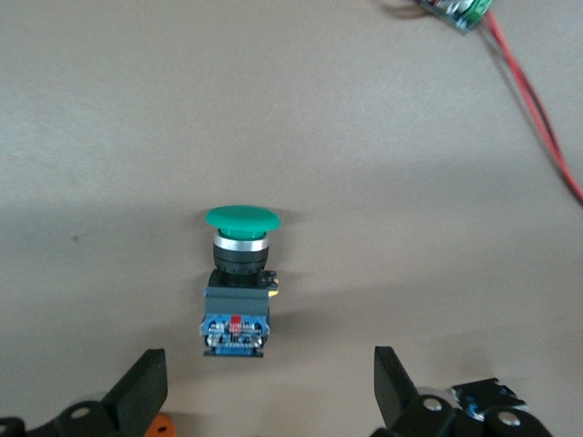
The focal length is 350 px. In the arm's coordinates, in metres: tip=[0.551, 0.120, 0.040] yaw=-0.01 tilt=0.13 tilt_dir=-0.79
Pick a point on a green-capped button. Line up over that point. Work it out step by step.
Green-capped button: pixel (240, 222)
Going straight down, the gripper lands at: (270, 330)
Error right in the picture ≈ -0.014 m
Error up in the picture ≈ 0.059 m
Picture right, in the arm's axes = (cos(yaw), sin(yaw)) = (cos(-0.01), sin(-0.01)) = (1.000, -0.010)
Picture up, in the arm's axes = (-sin(yaw), cos(yaw)) = (0.010, 1.000)
Move = error right × picture right + error up × picture up = -0.014 × (1.000, -0.010) + 0.059 × (0.010, 1.000) = (-0.013, 0.059) m
Goal = tip + move = (0.551, 0.120) + (-0.013, 0.059) = (0.538, 0.179) m
Length of the move = √((-0.013)² + 0.059²) = 0.060 m
Already lined up (within 0.02 m)? 0.060 ≥ 0.02, so no
